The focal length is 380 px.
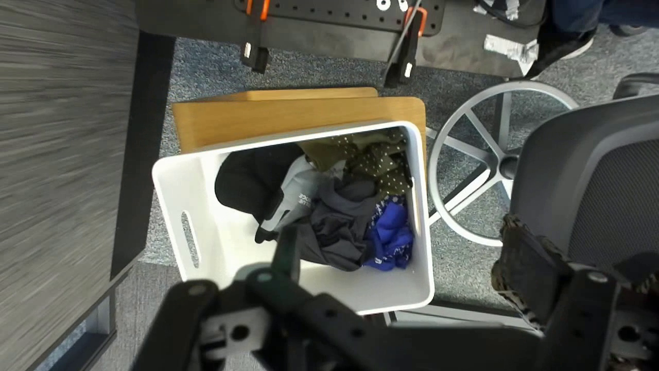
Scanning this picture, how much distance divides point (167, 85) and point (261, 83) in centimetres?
33.1

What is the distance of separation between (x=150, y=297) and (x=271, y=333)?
166.6 centimetres

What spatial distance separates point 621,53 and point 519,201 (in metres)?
0.983

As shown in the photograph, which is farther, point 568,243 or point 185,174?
point 185,174

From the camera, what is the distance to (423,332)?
0.308 feet

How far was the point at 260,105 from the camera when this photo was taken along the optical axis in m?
0.669

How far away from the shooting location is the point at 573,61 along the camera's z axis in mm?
1266

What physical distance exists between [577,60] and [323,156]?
3.684 feet

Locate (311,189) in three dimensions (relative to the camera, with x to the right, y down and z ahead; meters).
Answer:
(-0.032, 0.004, 0.619)

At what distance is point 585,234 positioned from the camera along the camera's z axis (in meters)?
0.496

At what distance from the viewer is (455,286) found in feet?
4.750

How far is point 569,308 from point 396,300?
549mm

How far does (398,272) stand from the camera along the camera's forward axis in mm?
672

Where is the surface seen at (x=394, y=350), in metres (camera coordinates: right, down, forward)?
(0.013, 0.033, 0.076)

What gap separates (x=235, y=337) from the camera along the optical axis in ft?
0.371

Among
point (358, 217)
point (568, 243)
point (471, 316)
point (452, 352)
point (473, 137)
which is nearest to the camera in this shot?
point (452, 352)

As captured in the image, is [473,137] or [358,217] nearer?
[358,217]

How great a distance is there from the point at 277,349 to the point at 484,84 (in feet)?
4.314

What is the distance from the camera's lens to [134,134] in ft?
3.836

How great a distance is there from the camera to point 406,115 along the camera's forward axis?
0.664 meters

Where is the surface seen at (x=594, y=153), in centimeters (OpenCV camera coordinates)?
(32.9, -4.2, 47.3)

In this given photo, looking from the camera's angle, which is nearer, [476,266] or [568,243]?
[568,243]

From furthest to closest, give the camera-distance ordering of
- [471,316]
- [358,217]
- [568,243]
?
[471,316] > [358,217] > [568,243]
